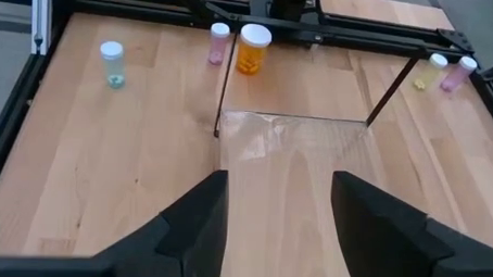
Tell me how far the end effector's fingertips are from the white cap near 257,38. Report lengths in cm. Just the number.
42.4
